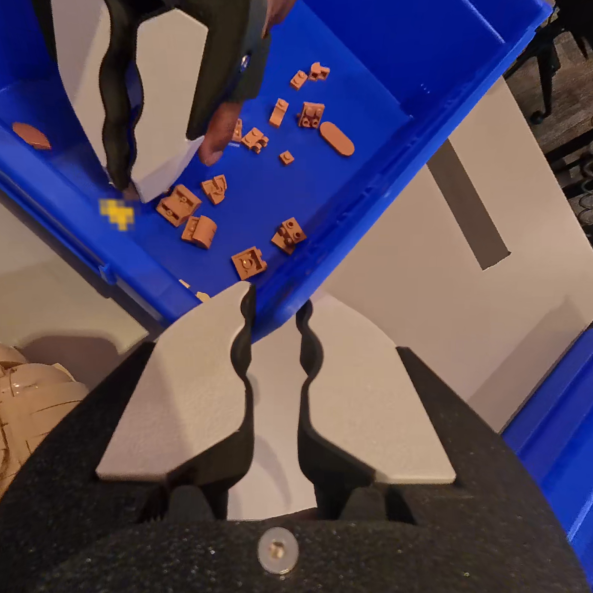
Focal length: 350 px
Work out how far point column 204, row 440 is from the camera's viewpoint. [mm]
66 mm
Pick the nearer of point column 2, row 1 and point column 37, row 390.
point column 37, row 390
I need to know: is point column 290, row 118 nearer the camera than point column 30, row 348 is? Reply YES or NO.
NO
How far is point column 306, row 426 located from point column 37, row 390 (mm)?
104 mm
Depth check: which is nearer the camera, point column 306, row 426 or point column 305, row 42?
point column 306, row 426
Judging from the image, how far is point column 290, row 118 from point column 2, row 1 (mm)?
172 mm
How far off is point column 30, row 348 from point column 305, row 42 (mm)?
299 mm
